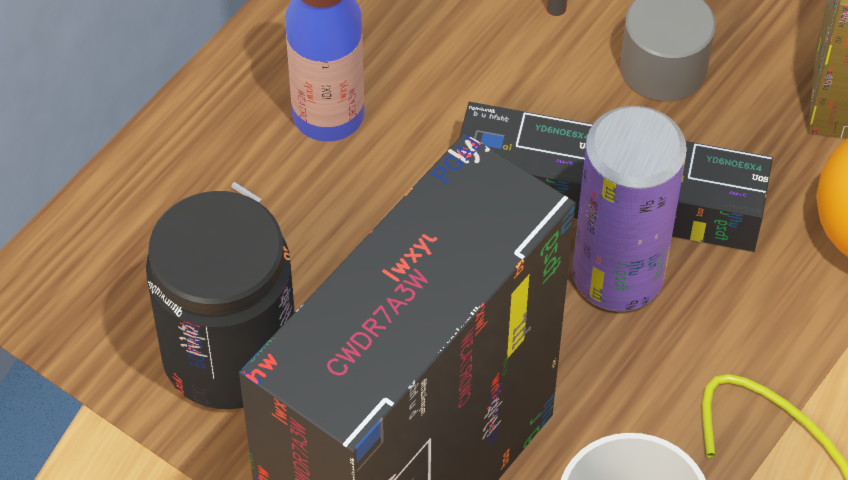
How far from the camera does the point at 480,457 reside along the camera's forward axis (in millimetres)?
1202

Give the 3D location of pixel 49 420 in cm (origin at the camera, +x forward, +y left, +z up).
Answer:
(202.5, 33.0, -15.9)

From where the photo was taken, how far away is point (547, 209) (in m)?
1.095

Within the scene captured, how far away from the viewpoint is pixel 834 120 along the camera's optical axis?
136.7cm

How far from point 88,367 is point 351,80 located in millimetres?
224

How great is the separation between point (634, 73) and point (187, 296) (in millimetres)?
345

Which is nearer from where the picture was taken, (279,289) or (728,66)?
(279,289)

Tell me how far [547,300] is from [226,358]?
187 millimetres

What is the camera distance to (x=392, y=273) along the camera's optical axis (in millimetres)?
1075

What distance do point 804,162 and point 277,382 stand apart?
45.4 cm

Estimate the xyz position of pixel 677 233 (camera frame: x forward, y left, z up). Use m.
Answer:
(1.338, -0.147, 0.004)

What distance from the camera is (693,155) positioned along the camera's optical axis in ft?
4.355

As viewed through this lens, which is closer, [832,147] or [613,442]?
[613,442]

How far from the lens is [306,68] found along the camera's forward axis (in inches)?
52.00

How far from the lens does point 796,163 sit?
137.1 centimetres

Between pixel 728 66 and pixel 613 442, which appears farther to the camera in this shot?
pixel 728 66

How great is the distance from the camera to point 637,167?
47.48 inches
